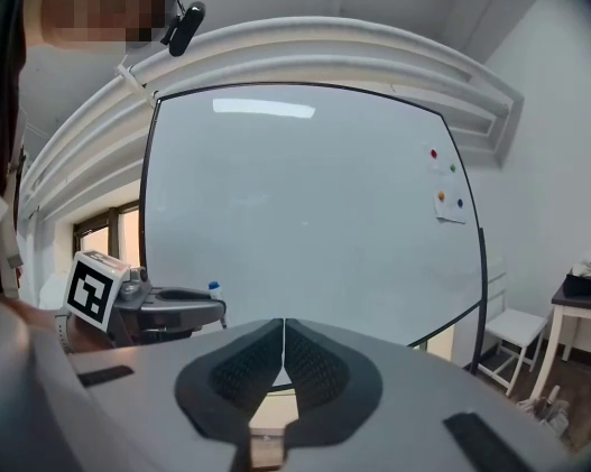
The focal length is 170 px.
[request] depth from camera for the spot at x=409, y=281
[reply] approx. 44.0 cm
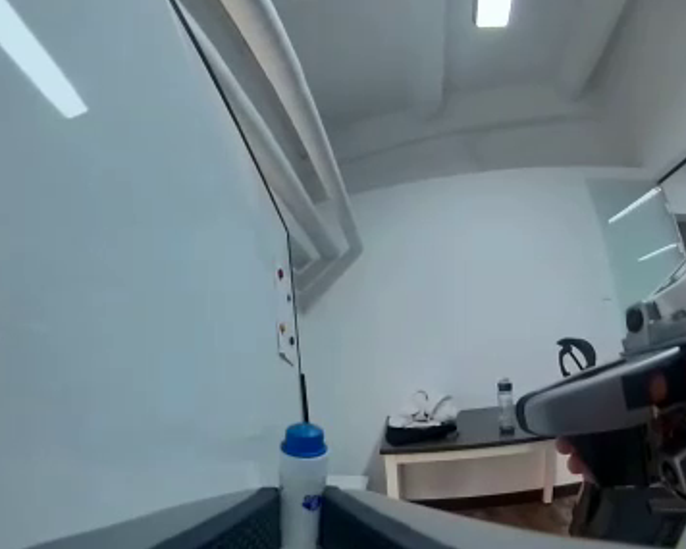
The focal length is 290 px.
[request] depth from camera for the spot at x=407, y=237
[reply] approx. 229.0 cm
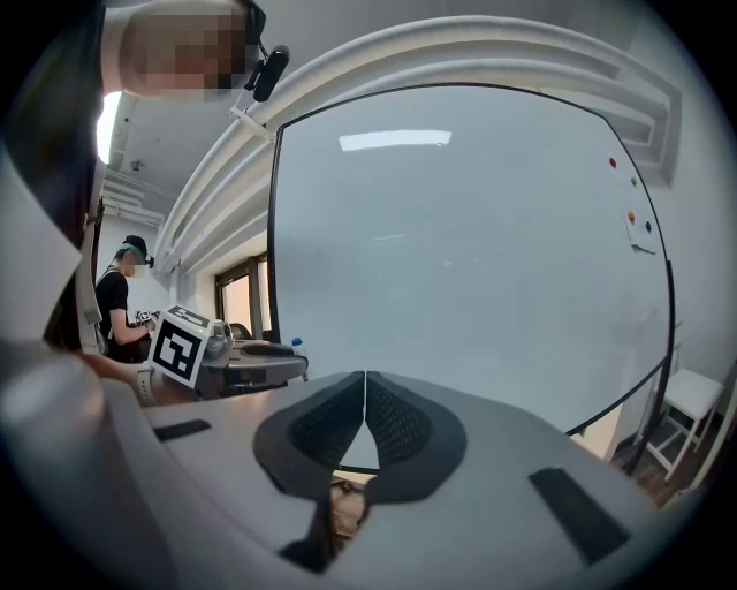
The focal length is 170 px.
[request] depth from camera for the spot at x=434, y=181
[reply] approx. 27.3 cm
